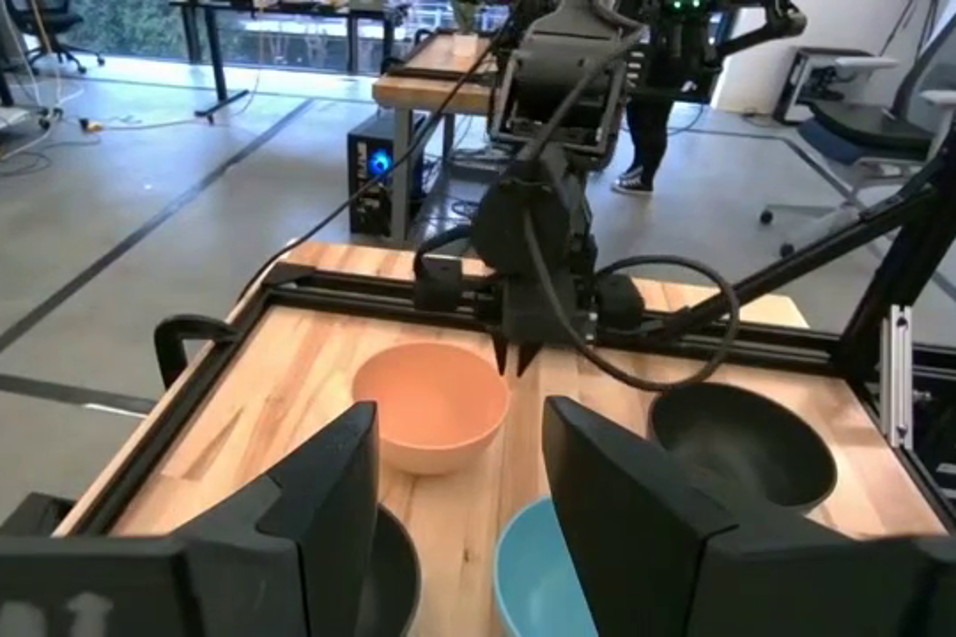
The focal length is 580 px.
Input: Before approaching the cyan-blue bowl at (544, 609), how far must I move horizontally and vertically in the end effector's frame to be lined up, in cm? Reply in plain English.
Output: Aligning the claw with the cyan-blue bowl at (544, 609) in the gripper's frame takes 9.1 centimetres to the right and 28.6 centimetres down.
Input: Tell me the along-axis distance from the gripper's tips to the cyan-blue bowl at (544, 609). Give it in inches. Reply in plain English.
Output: Along the gripper's pointing direction, the cyan-blue bowl at (544, 609) lies ahead of the fingertips by 9.0 inches.
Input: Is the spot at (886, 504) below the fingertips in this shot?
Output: Yes.
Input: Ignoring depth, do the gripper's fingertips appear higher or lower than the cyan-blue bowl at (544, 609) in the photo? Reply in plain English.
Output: In the photo, the gripper's fingertips appear higher than the cyan-blue bowl at (544, 609).
